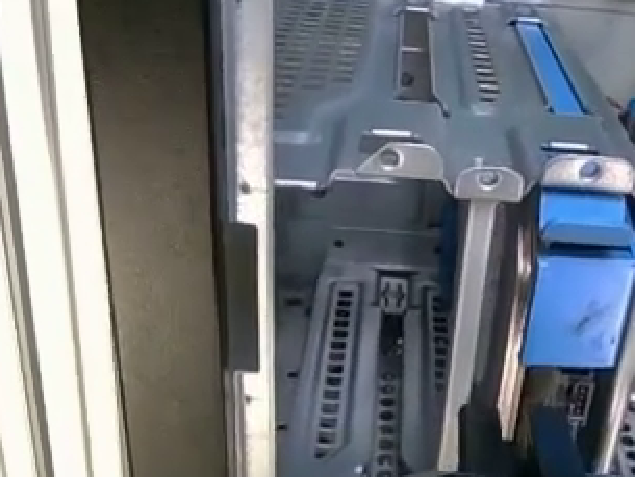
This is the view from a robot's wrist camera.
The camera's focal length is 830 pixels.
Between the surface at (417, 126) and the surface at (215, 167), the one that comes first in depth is the surface at (215, 167).
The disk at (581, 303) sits 16.3 centimetres from the camera.
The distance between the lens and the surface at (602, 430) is 18.7 centimetres.
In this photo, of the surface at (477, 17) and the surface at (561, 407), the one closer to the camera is the surface at (561, 407).
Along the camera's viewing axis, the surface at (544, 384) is 18.0 centimetres out.
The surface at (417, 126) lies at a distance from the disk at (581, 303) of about 5.0 centimetres.
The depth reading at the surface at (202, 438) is 16.8 centimetres.
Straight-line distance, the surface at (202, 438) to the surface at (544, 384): 7.3 centimetres.
